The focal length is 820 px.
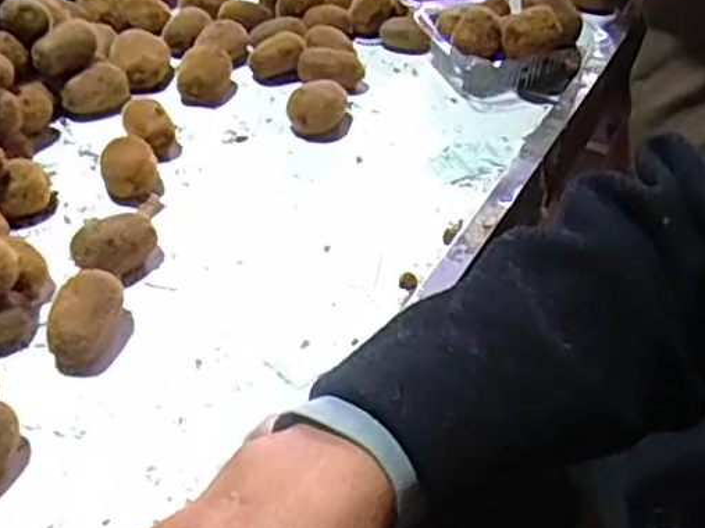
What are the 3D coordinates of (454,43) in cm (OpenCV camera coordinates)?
(9.5, -20.4, 75.1)

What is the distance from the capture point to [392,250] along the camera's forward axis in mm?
626

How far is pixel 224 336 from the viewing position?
1.835 feet

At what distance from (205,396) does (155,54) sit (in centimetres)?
37.9

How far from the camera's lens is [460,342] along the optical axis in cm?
28.0

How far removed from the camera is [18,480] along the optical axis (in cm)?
47.8

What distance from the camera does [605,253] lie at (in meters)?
0.312

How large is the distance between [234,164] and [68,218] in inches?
5.53

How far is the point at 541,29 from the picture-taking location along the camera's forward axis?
0.767m

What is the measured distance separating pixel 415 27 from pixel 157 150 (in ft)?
0.987

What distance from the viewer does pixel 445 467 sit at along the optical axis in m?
0.264

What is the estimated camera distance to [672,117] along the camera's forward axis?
90.4cm

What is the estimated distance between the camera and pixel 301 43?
79.6 cm

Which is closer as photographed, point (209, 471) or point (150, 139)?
point (209, 471)

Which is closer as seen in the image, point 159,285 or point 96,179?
point 159,285

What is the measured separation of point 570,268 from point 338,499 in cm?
13.1

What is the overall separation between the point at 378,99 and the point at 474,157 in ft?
0.380

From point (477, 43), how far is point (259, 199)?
27.3 cm

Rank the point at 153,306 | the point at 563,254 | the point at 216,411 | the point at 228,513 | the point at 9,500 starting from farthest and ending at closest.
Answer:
the point at 153,306
the point at 216,411
the point at 9,500
the point at 563,254
the point at 228,513

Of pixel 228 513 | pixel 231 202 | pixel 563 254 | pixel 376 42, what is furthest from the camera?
pixel 376 42

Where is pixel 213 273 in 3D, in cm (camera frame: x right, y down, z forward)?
(-10.2, 0.7, 61.0)

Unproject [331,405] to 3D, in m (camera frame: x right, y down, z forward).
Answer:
(-0.007, 0.047, 0.275)

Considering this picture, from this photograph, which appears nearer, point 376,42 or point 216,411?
point 216,411
